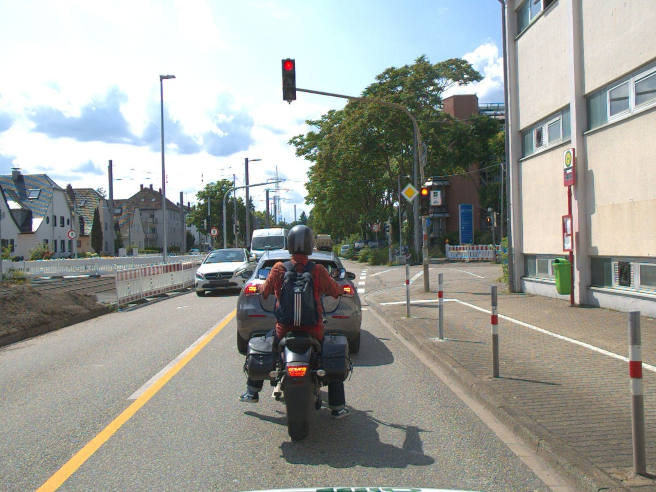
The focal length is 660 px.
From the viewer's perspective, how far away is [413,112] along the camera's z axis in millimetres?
55507

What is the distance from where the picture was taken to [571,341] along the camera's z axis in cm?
919

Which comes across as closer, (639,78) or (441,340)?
(441,340)

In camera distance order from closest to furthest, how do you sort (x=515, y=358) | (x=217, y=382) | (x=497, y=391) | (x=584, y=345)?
(x=497, y=391) < (x=217, y=382) < (x=515, y=358) < (x=584, y=345)

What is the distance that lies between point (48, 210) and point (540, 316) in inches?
2874

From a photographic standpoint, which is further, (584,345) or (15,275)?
(15,275)

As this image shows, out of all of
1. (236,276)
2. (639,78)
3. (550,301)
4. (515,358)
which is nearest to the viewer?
(515,358)

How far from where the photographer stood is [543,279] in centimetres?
1682

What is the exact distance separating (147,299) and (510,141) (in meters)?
12.4

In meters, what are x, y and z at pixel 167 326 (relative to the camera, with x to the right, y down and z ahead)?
(-3.19, 1.53, 13.17)

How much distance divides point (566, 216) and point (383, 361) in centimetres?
719

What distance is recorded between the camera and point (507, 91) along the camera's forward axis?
18.4 m

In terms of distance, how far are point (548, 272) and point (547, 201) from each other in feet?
5.73

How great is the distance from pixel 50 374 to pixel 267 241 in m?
29.5

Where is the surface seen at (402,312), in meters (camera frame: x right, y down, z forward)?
(1.62, 1.38, 14.43)

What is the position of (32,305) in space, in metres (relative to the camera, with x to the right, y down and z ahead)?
(-6.08, 1.16, 13.67)

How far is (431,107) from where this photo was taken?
53.4 m

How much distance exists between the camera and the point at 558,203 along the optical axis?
15.6 meters

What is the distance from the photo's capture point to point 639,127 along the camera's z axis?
1175cm

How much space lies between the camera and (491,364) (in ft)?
25.7

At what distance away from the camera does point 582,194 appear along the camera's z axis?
14.0 metres

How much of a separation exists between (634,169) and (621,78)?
1.79m

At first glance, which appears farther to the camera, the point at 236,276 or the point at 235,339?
the point at 236,276
